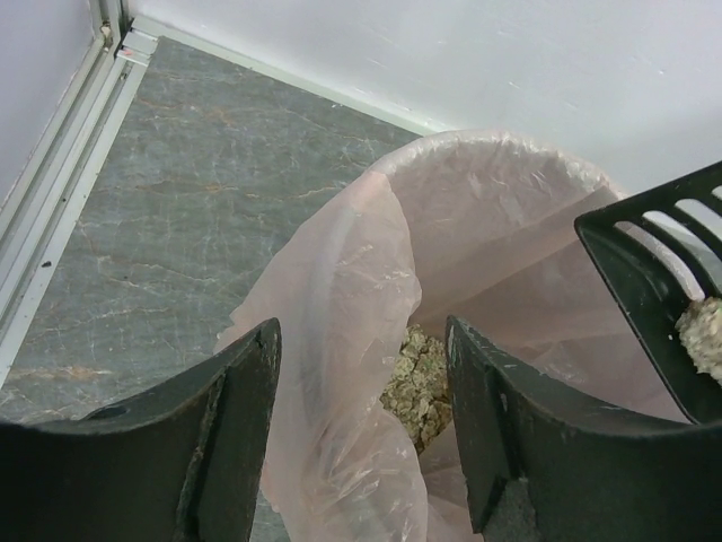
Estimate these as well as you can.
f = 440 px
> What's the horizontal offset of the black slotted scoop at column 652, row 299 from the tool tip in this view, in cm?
11.8 cm right
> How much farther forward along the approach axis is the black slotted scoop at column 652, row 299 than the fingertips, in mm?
About 24 mm
